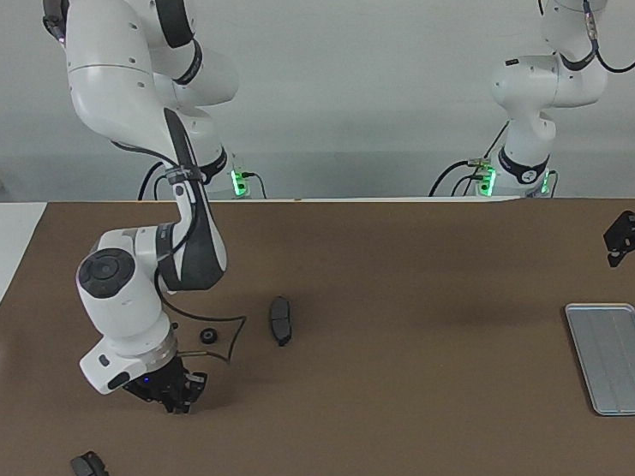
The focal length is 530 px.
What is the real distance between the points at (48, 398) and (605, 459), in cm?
97.7
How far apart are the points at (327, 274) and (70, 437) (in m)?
0.556
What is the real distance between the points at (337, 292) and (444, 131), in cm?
101.4
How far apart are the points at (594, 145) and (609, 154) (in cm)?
7.3
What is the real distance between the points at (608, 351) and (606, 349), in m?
0.005
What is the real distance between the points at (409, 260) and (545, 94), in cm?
46.1
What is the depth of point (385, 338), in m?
1.027
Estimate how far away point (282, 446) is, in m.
0.897
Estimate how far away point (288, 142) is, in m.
1.856
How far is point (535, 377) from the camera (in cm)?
98.2
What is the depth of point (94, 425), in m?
0.909
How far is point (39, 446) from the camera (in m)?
0.886
